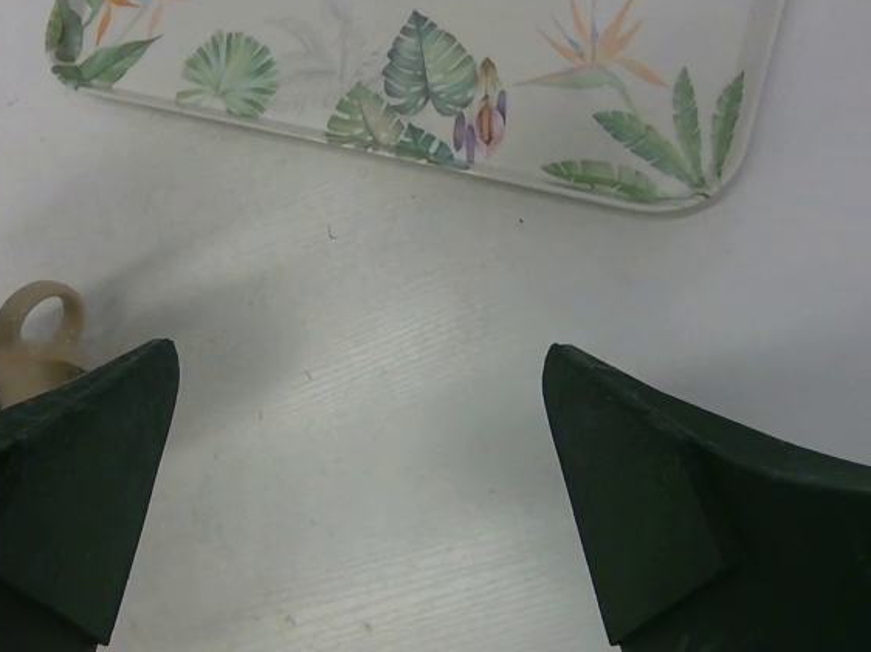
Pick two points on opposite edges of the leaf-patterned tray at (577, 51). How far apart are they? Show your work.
True size ≈ 44.2 cm
Edges: (51, 59), (767, 59)
Size in the image = 767 - 51 = 716 px
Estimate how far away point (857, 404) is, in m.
0.287
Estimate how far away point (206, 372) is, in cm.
36.9
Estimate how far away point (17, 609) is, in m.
0.082
